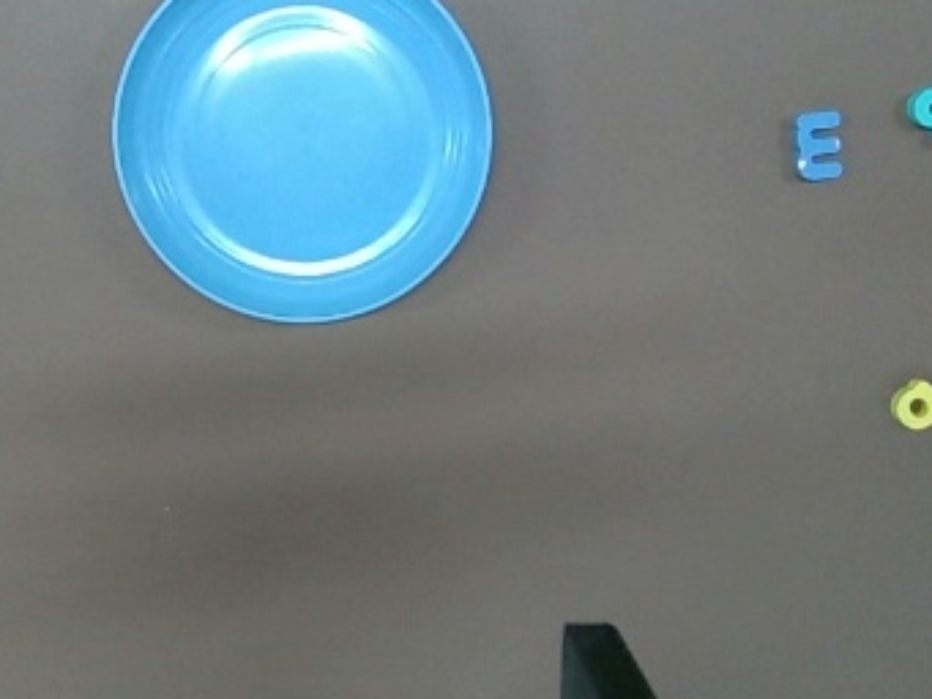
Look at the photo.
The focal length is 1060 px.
| the blue plate at pixel 302,126 depth along approach from the fingertips | 16.3 in |
